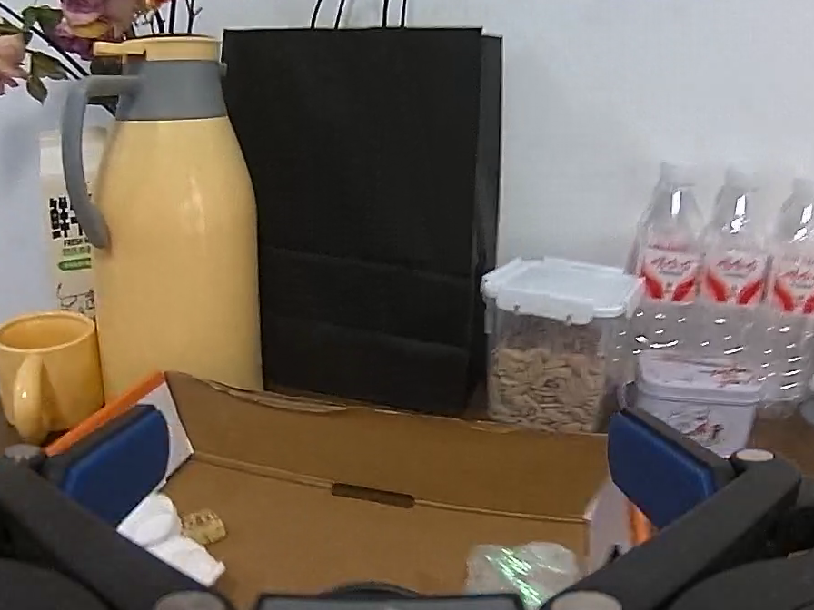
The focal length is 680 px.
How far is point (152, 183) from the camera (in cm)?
47.7
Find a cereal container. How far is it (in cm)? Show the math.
Location: (550, 347)
Edges: (487, 336), (627, 353)
Size in the image = sqrt((627 - 487)**2 + (353 - 336)**2) = 141 px
True size ~ 11.8 cm
Depth = focal length * true size / size in the image = 680 * 11.8 / 141 = 56.9 cm
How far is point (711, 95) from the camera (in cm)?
56.6
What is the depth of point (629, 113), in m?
0.60
